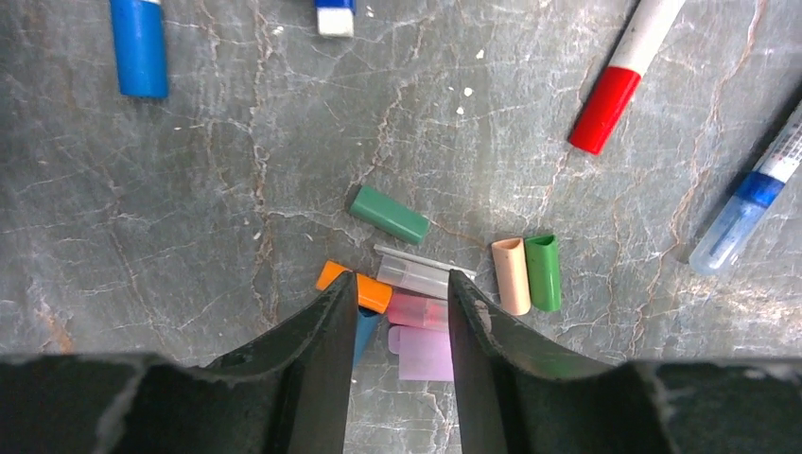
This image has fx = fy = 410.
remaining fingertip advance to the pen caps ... 2.4 cm.
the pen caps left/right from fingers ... Left 0.5 cm.
